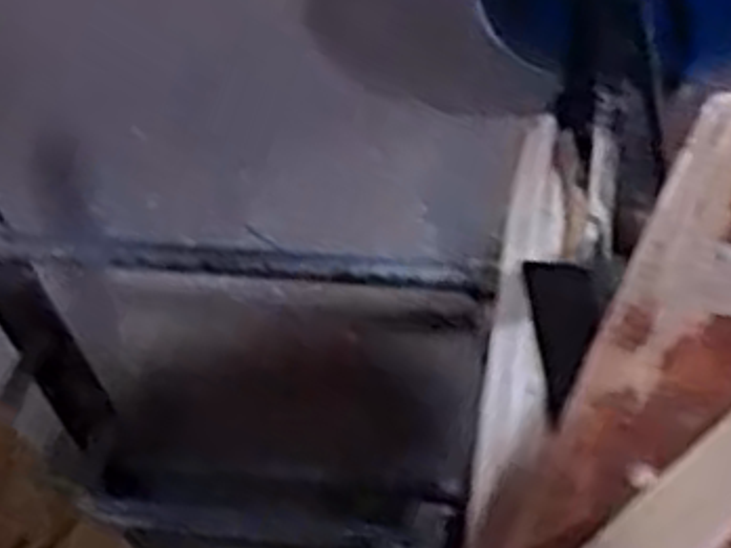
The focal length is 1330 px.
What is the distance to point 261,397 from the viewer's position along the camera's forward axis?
1.681 metres

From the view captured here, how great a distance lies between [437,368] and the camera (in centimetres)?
160.1

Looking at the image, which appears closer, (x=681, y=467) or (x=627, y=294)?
(x=681, y=467)

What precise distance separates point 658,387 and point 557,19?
121.8cm

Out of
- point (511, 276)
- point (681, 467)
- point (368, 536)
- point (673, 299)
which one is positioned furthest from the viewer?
point (511, 276)

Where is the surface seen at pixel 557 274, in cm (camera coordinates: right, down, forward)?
(9.9, 0.0, 68.5)

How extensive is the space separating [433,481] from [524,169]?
0.445 meters

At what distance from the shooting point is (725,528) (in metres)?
0.603

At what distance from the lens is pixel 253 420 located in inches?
65.09

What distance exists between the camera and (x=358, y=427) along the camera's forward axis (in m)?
1.592

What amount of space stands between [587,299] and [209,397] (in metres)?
1.065

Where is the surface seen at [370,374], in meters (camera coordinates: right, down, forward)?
(0.007, 0.123, 1.650)

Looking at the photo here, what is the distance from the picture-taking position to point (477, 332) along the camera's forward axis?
1.614 metres

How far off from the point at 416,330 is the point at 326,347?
0.123 meters

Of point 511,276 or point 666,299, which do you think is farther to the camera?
point 511,276

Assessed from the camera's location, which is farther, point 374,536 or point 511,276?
point 511,276

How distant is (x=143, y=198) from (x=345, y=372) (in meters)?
0.584

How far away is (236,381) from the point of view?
5.601 ft

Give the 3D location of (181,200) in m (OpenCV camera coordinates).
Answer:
(-0.276, -0.112, 2.057)

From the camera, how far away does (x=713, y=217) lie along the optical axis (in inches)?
29.71

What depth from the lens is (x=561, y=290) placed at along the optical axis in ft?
2.263

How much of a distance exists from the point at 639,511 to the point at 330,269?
600 mm

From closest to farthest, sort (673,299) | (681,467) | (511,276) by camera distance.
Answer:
1. (681,467)
2. (673,299)
3. (511,276)
